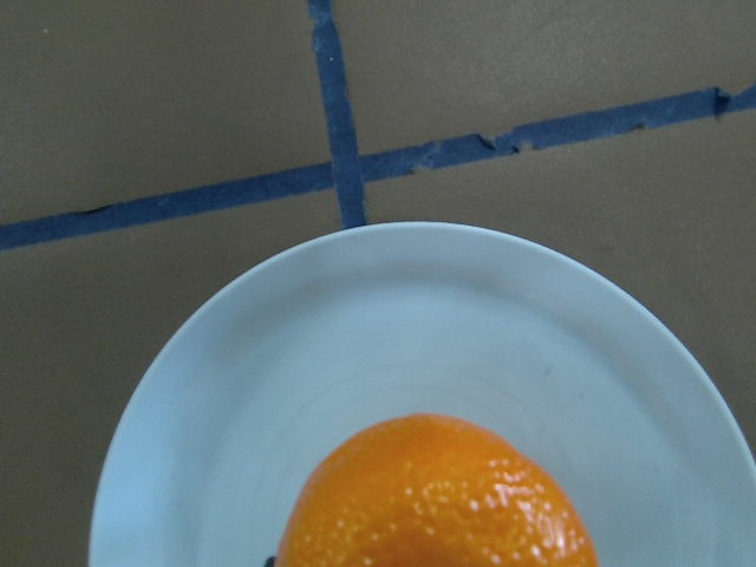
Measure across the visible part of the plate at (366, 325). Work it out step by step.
Actual span ~ 16.8 cm
Opposite edges: (134, 395), (718, 395)
Span in the image = 718 - 134 = 584 px
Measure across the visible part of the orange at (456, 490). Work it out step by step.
Actual span ~ 6.2 cm
Opposite edges: (302, 490), (561, 490)
Span in the image = 561 - 302 = 259 px
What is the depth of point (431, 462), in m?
0.121
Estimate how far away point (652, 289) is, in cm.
17.2
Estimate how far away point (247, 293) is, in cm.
17.1
